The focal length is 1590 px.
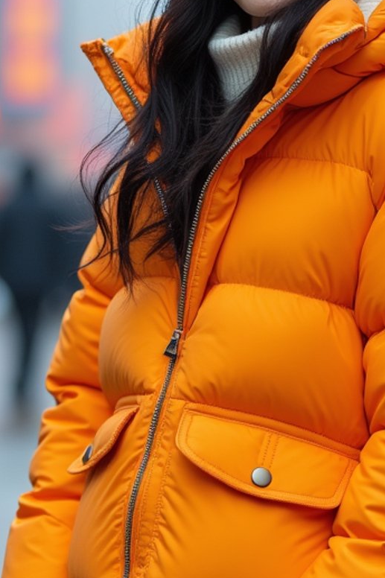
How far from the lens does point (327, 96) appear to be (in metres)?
2.22

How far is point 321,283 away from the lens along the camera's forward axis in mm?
2153

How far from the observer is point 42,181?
53.0ft

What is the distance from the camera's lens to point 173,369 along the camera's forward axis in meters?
2.22

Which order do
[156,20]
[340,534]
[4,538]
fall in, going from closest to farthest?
[340,534]
[156,20]
[4,538]

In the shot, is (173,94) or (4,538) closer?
(173,94)

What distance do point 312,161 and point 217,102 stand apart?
0.23m

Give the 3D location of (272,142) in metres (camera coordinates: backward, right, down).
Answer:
(-2.28, 0.11, -0.21)

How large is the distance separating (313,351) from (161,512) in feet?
0.98

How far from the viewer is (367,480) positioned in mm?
2026

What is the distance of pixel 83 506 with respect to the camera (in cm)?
234

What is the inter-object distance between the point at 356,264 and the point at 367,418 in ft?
0.69

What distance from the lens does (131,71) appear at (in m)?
2.44

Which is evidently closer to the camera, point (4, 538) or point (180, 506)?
point (180, 506)

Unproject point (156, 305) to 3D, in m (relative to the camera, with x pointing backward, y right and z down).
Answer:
(-2.33, -0.05, 0.02)

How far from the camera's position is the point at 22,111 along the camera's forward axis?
46.1m

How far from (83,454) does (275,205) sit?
19.6 inches

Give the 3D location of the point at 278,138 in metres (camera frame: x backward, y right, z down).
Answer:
(-2.27, 0.12, -0.22)

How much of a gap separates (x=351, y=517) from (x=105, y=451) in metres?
0.41

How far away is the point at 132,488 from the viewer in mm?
2189

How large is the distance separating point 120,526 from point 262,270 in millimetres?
405

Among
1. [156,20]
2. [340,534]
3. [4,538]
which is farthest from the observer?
[4,538]
